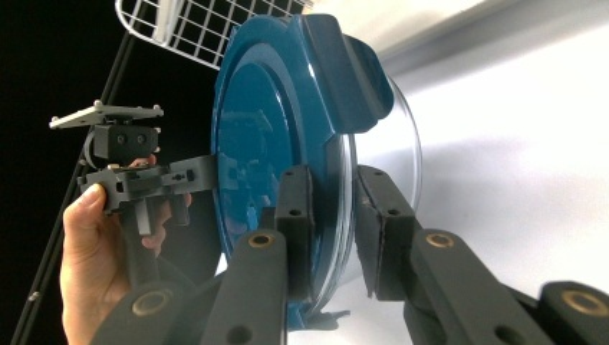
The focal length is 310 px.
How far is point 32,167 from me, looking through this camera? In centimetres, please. 101.8 centimetres
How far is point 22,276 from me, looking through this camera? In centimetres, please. 99.8 centimetres
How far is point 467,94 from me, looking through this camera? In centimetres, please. 20.0 centimetres
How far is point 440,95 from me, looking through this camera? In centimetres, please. 21.9 centimetres
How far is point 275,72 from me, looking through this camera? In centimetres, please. 14.3 centimetres
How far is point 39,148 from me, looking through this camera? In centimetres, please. 103.1 centimetres
